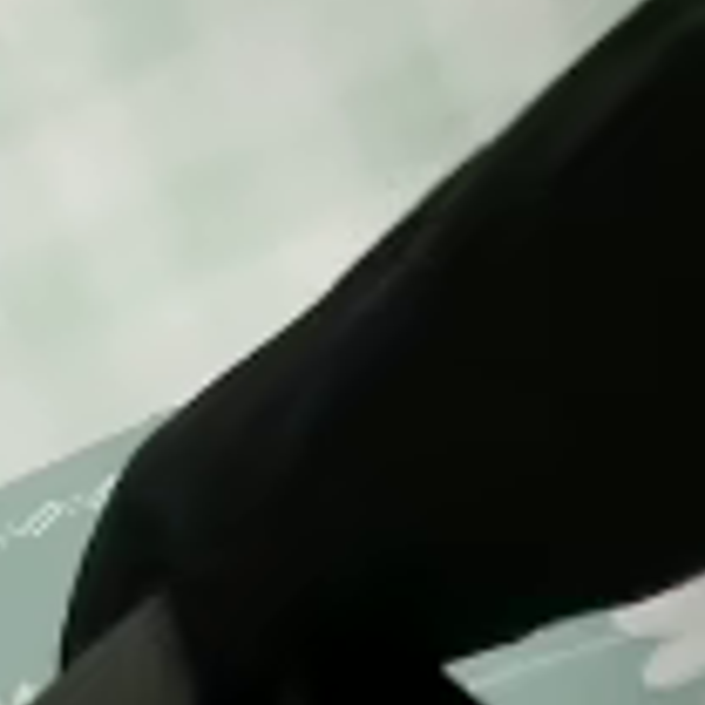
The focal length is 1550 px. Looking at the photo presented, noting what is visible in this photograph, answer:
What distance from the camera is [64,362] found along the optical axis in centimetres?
61.1

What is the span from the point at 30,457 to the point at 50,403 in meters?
0.025

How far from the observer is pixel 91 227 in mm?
600

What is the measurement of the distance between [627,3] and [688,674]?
227 millimetres

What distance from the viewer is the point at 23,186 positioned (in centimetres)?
60.7

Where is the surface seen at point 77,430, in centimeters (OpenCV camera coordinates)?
(-10.9, 3.1, 61.2)

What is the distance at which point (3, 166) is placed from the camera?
0.609 m

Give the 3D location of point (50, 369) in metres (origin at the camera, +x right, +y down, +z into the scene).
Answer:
(-0.120, 0.007, 0.613)

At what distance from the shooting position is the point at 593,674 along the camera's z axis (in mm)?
552

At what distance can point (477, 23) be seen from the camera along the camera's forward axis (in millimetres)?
538

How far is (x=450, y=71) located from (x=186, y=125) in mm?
104

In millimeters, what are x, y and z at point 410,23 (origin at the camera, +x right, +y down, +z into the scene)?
(20, -116, 546)

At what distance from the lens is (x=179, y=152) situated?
58.3cm

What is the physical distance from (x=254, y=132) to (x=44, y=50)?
0.094 m

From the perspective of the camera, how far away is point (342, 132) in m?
0.561

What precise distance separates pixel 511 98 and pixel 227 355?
0.472ft

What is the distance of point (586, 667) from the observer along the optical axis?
55.2 centimetres

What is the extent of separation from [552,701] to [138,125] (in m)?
0.260
